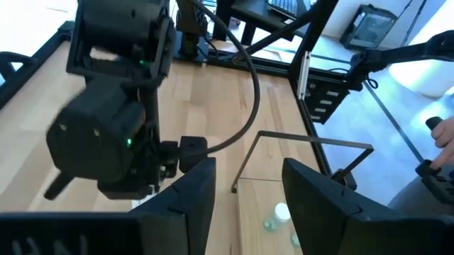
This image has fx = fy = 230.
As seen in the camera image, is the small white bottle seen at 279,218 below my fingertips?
Yes.

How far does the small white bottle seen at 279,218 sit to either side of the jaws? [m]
Roughly 0.066 m right.

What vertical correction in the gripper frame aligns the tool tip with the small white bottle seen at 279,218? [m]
The gripper should go 0.188 m down.

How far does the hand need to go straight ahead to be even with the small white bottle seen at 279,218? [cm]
It's 18.2 cm.

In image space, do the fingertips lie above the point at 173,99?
No.

